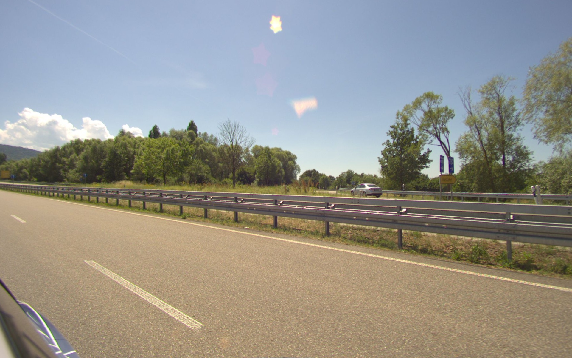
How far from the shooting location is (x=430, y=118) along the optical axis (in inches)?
1175

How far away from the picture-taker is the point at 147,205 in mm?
16682

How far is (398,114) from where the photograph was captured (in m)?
28.9

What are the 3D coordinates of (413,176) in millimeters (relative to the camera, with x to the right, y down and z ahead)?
(14651, -180, 32996)

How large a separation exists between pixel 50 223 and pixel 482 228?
1255cm

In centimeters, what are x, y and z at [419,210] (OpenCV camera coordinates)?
(316, 72, 682)

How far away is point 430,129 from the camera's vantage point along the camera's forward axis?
31.4m

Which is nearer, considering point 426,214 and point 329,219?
point 426,214

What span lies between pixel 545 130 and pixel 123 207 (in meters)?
29.8

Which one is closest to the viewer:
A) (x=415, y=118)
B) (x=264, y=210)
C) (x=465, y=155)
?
(x=264, y=210)

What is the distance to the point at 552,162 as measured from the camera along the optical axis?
20.7m

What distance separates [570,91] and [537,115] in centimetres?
255

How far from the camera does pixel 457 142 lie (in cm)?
2674

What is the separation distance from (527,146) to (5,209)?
3391cm

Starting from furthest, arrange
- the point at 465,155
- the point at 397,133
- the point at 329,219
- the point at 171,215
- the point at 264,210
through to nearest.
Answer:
the point at 397,133 > the point at 465,155 > the point at 171,215 > the point at 264,210 > the point at 329,219

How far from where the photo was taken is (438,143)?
97.2 feet

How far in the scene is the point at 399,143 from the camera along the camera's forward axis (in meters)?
35.2

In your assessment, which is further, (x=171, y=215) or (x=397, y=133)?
(x=397, y=133)

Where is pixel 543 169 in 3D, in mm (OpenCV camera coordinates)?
(19187, -572, 21762)

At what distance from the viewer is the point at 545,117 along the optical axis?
21.5 m

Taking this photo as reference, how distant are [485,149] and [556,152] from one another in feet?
15.4

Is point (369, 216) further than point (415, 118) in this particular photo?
No

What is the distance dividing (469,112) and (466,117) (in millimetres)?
579
